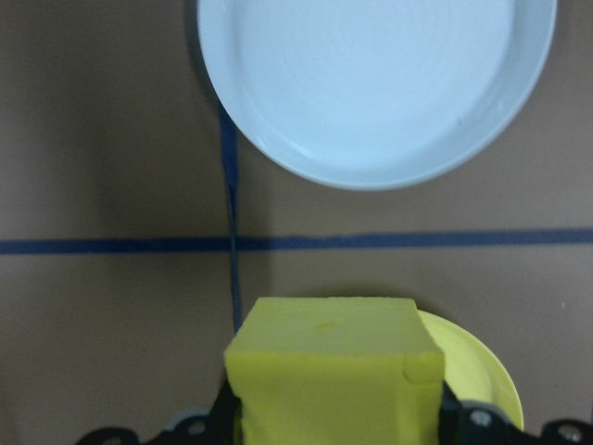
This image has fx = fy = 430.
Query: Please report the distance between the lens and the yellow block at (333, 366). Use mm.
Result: 118 millimeters
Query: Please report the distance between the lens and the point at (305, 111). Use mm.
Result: 260 millimeters
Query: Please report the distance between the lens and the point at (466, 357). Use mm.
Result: 294 millimeters
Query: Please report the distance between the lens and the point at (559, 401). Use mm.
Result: 301 millimeters
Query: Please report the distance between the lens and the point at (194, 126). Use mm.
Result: 267 millimeters
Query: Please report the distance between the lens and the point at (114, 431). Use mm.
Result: 105 millimeters
